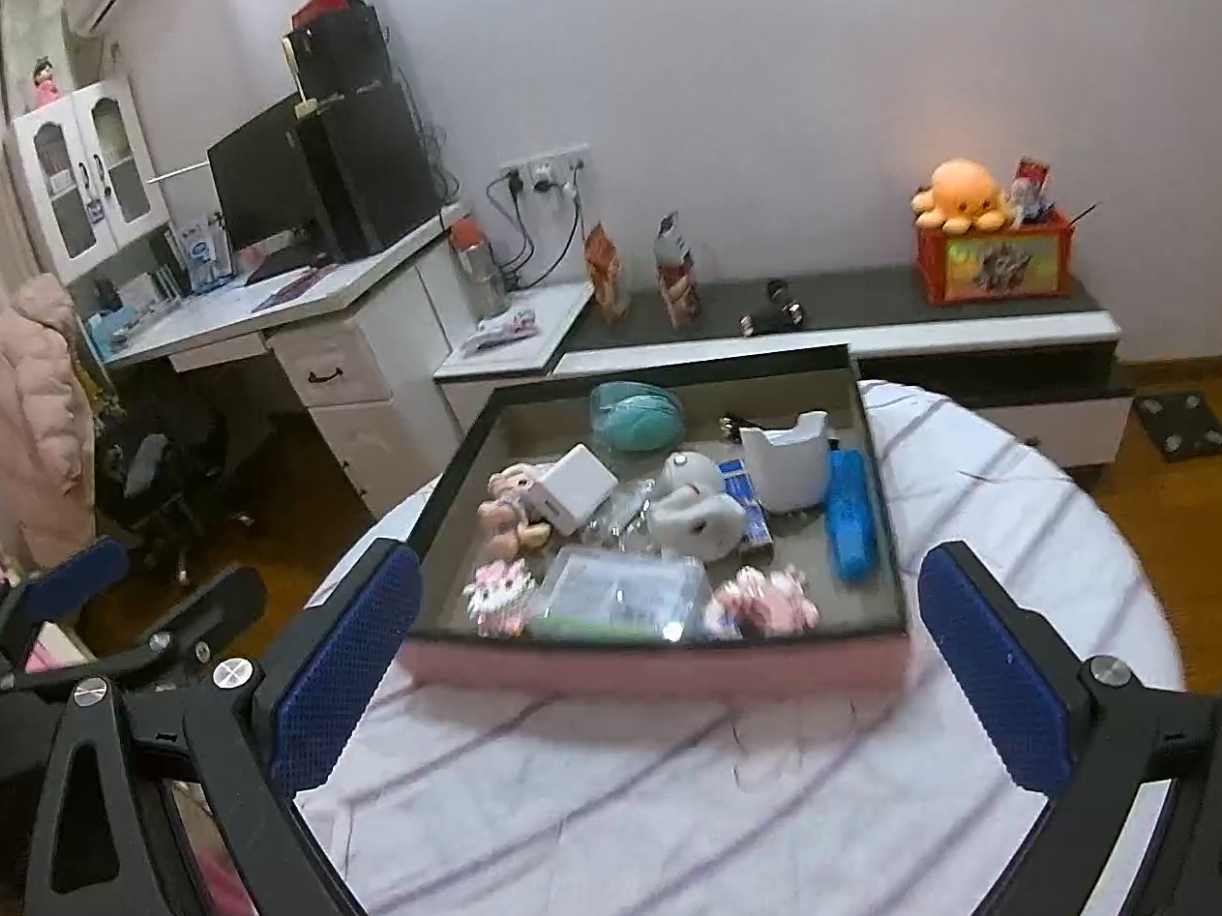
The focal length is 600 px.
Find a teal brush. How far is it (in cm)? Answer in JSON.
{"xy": [640, 419], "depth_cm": 42.2}
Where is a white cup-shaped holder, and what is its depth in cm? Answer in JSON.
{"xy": [787, 470], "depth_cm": 34.6}
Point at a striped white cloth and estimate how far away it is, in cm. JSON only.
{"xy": [678, 799], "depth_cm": 22.6}
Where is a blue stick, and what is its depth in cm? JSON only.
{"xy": [849, 523], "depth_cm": 32.6}
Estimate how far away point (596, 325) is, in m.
1.39
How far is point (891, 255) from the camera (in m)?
1.33
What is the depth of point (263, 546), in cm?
157.7
